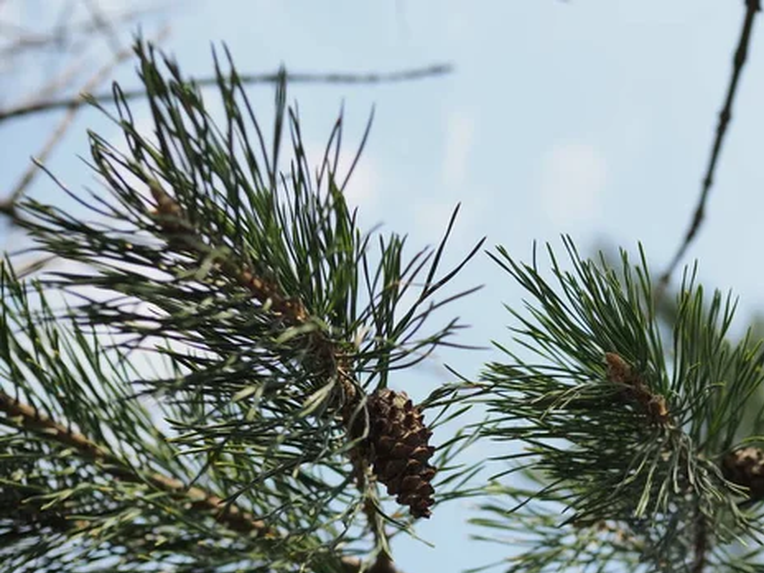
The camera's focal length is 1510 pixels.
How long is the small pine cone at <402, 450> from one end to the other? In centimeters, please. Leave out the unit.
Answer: 3.9
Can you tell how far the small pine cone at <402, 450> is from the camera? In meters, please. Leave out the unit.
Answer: 0.441
